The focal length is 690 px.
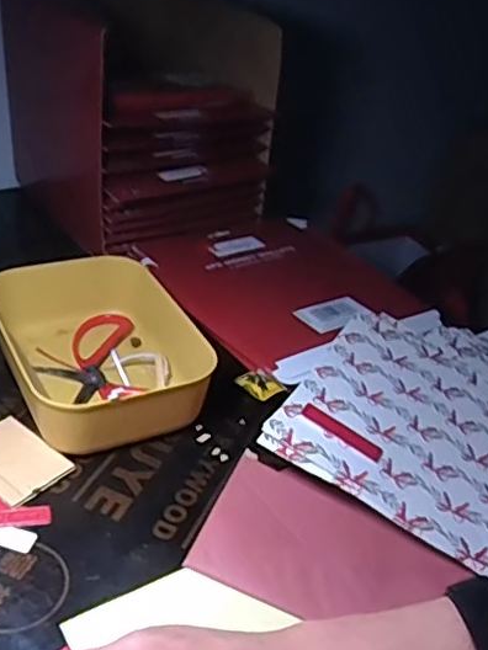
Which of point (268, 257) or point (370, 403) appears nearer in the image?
point (370, 403)

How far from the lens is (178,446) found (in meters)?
0.513

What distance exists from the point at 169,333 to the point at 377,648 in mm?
337

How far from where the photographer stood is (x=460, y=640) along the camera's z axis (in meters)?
0.289

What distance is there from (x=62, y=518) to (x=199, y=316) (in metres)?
0.232

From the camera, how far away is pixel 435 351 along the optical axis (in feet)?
1.857

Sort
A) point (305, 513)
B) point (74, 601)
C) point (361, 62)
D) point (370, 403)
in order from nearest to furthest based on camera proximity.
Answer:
point (74, 601) < point (305, 513) < point (370, 403) < point (361, 62)

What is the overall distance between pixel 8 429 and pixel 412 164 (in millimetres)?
955

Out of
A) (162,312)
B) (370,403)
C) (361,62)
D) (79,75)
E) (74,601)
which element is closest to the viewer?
(74,601)

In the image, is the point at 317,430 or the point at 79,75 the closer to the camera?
the point at 317,430

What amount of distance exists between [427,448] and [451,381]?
0.268 feet

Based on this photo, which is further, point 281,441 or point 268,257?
point 268,257

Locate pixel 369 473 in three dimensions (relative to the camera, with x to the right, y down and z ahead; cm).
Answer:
(8.2, 9.8, 45.2)

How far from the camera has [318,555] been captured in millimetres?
434

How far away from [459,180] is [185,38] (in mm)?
566

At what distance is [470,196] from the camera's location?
119.9cm

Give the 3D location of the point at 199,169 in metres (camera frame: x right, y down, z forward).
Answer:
(-0.048, -0.166, 0.744)

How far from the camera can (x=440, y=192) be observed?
4.081ft

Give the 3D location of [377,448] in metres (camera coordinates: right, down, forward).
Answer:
(0.092, 0.085, 0.471)

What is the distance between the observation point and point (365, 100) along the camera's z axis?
122.4cm

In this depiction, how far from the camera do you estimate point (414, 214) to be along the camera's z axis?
130.9cm

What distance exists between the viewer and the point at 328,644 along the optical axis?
0.976ft

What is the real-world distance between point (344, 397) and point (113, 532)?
0.187 meters
